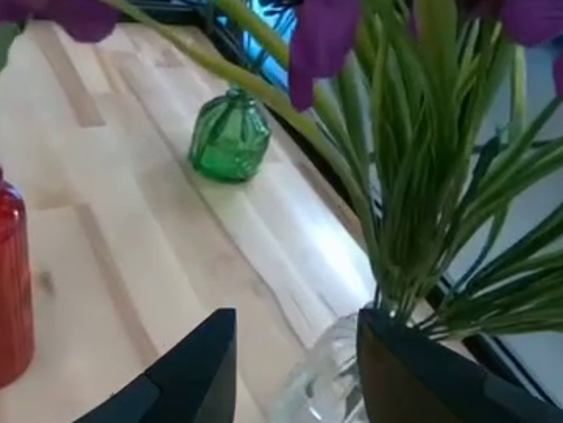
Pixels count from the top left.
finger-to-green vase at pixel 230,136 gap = 34.3 centimetres
